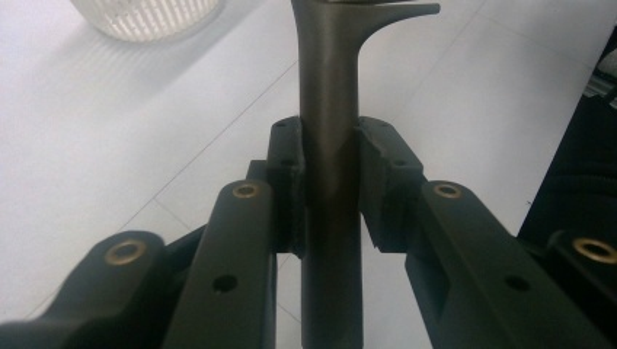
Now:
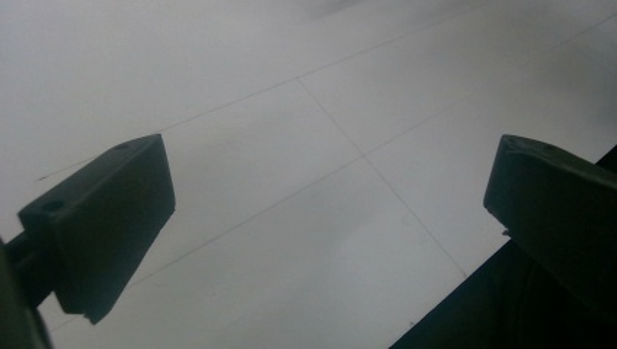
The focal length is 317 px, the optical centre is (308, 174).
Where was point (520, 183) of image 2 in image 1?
on the gripper
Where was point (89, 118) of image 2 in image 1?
out of view
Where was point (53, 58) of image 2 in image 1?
out of view
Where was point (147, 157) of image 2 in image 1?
on the gripper
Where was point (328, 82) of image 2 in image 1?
[196, 188]
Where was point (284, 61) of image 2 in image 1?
[133, 177]
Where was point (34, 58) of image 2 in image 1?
out of view
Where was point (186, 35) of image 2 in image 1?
out of view
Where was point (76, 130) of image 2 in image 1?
out of view
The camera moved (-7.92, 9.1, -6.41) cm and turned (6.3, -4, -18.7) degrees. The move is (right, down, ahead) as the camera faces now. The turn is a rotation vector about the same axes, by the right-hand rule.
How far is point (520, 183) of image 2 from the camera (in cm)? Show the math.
Same point in image 1: it moves with the camera, so can't triangulate
Depth ≈ 7.7 cm
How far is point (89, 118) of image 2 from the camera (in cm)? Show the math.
Same point in image 1: out of view, so can't triangulate
Depth ≈ 22.7 cm
